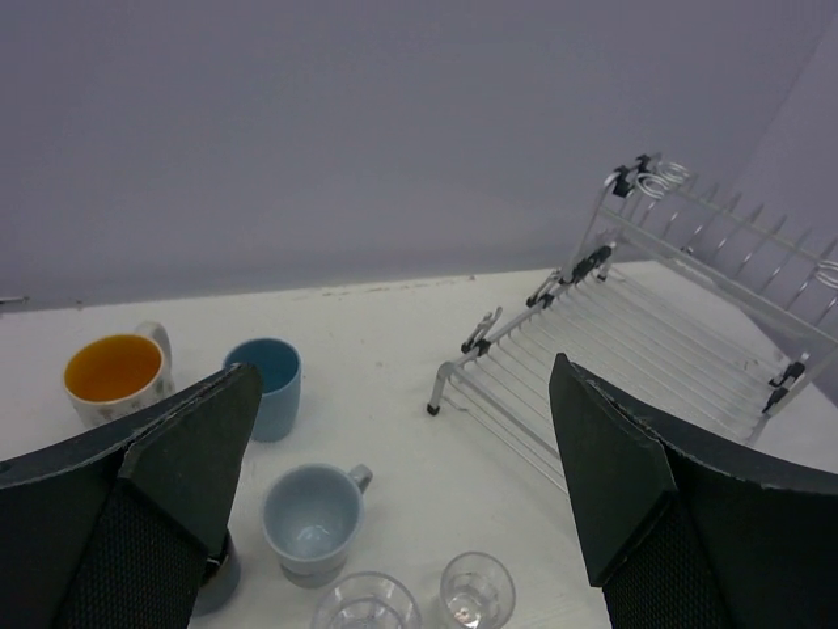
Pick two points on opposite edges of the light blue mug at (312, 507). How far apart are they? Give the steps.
Physical size: about 11.4 cm
Opposite edges: (294, 584), (323, 464)
Size in the image = sqrt((323 - 294)^2 + (584 - 464)^2) = 123 px
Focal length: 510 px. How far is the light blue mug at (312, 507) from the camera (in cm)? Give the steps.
Distance from the camera = focal length * physical size / size in the image = 510 * 11.4 / 123 = 47.3 cm
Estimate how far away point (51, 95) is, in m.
0.54
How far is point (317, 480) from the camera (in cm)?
46.0
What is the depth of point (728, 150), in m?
0.85
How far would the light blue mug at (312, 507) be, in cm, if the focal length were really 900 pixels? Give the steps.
Distance from the camera = focal length * physical size / size in the image = 900 * 11.4 / 123 = 83.4 cm
